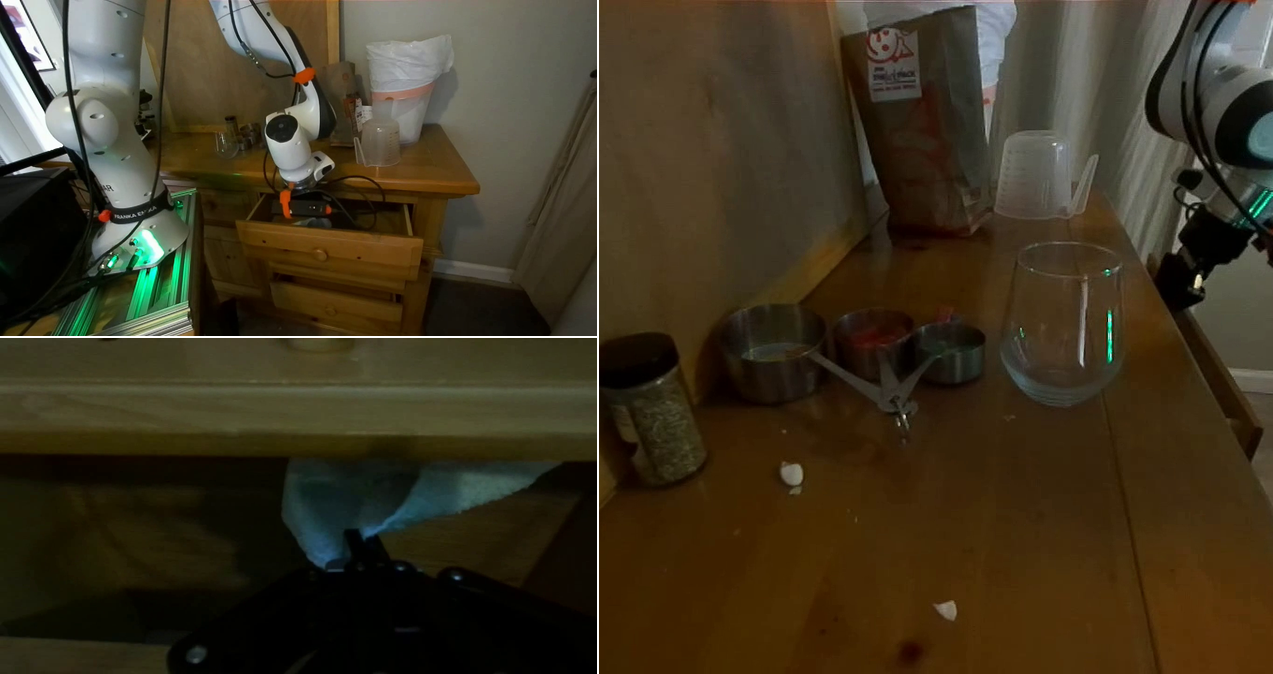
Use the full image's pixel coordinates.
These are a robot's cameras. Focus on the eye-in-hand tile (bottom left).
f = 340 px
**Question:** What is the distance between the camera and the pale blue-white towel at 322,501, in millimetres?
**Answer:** Roughly 169 millimetres

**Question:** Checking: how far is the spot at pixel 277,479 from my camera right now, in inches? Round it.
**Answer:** Roughly 12 inches

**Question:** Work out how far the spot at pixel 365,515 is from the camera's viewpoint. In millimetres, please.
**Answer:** Roughly 163 millimetres

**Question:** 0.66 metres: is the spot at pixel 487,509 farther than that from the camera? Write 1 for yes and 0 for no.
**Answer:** 0

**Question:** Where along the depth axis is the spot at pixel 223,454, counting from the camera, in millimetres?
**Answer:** Roughly 129 millimetres

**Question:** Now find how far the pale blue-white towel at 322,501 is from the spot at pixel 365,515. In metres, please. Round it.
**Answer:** Roughly 0.02 metres

